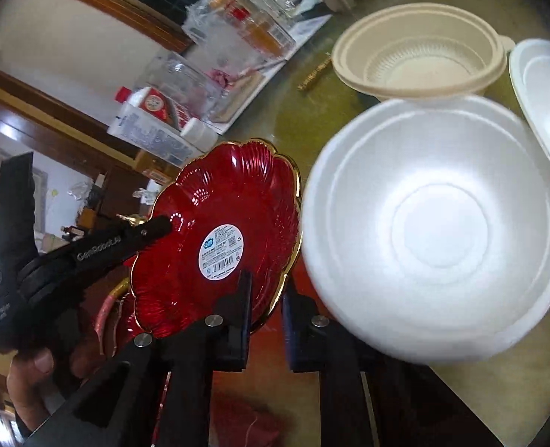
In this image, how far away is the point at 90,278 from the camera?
8.8 cm

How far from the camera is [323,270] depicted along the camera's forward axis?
0.315ft

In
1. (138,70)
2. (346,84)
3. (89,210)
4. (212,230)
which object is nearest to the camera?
(346,84)

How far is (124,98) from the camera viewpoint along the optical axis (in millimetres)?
287

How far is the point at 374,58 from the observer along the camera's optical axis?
0.156 metres

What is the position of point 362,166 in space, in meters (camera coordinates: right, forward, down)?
(0.044, 0.107, -0.028)

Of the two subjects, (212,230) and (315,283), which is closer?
(315,283)

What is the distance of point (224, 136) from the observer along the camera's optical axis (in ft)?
1.078

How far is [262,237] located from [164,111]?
0.312 meters

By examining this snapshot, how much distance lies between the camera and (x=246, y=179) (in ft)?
0.556

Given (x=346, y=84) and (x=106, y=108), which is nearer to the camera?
(x=346, y=84)

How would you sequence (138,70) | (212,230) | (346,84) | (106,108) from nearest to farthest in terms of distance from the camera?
(346,84), (212,230), (138,70), (106,108)

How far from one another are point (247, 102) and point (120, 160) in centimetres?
136.2

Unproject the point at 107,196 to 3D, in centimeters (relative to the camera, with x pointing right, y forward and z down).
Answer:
(-96.6, 107.8, -15.5)

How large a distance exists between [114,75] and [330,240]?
5.920 feet

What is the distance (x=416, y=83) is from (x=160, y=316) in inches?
11.06

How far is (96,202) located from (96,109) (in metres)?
0.856

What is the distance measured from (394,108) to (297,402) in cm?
21.3

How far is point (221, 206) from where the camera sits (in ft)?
0.587

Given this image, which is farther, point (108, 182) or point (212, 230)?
point (108, 182)

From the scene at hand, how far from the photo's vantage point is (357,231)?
105mm

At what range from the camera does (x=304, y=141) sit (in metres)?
0.214

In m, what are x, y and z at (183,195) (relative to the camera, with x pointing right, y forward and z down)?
(-0.079, 0.187, -0.024)
